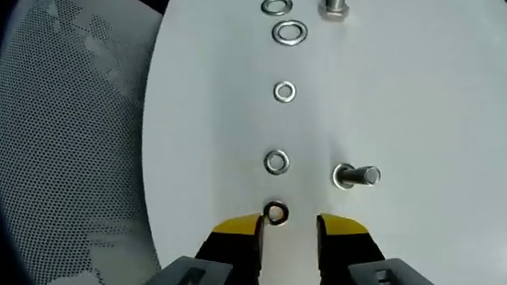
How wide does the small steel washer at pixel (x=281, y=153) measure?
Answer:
about 1.9 cm
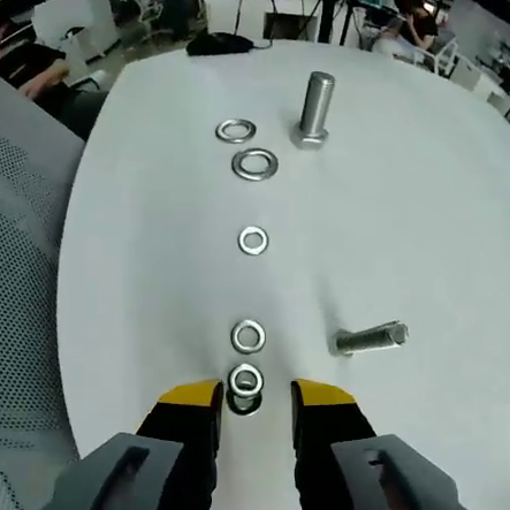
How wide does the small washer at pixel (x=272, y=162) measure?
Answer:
about 3.6 cm
